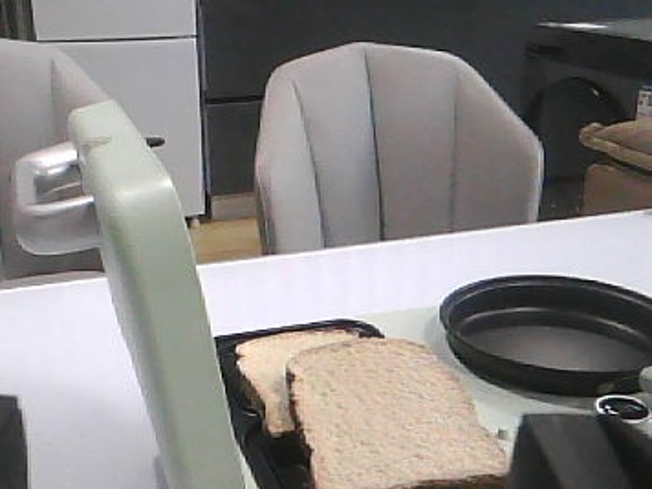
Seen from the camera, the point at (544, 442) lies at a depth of 10.3 centimetres.
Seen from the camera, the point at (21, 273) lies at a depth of 176.3 centimetres.
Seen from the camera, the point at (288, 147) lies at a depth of 141.4 centimetres.
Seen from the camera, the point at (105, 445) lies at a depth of 62.0 centimetres.
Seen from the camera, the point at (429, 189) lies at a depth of 152.4 centimetres.
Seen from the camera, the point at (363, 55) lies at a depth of 153.5 centimetres.
